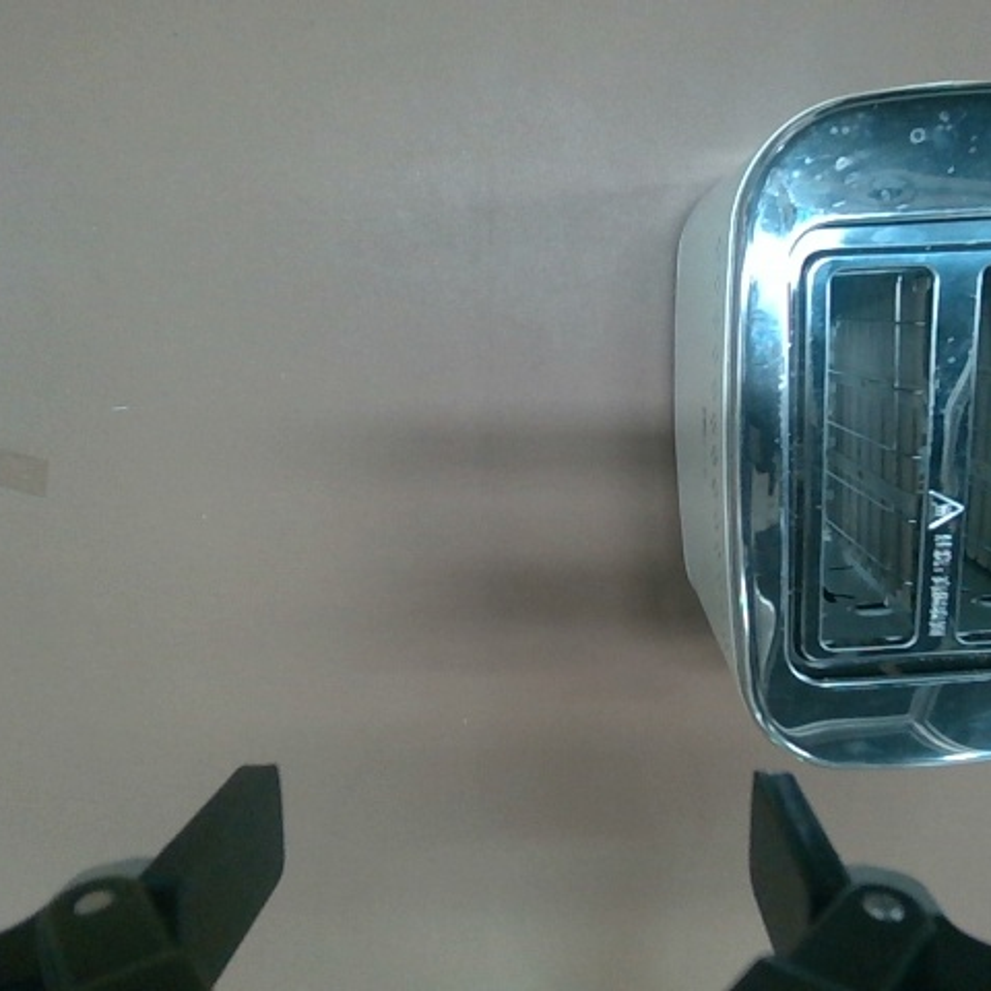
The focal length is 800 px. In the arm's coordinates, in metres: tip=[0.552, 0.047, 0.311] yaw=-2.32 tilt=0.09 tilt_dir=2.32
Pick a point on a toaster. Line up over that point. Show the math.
Toaster: pixel (942, 176)
Where the gripper would land: (556, 489)
Error right in the image ~ 0.135 m
Error up in the image ~ 0.141 m
Image right, in the arm's axes = (cos(yaw), sin(yaw)) = (cos(-2.32), sin(-2.32)) = (-0.681, -0.732)
Image up, in the arm's axes = (-sin(yaw), cos(yaw)) = (0.732, -0.681)
Move = error right * image right + error up * image up = 0.135 * (-0.681, -0.732) + 0.141 * (0.732, -0.681) = (0.011, -0.195) m
New position = tip + move = (0.552, 0.047) + (0.011, -0.195) = (0.563, -0.148) m
Length of the move = sqrt(0.011**2 + (-0.195)**2) = 0.195 m
Lined up already (within 0.02 m)? 0.195 >= 0.02, so no
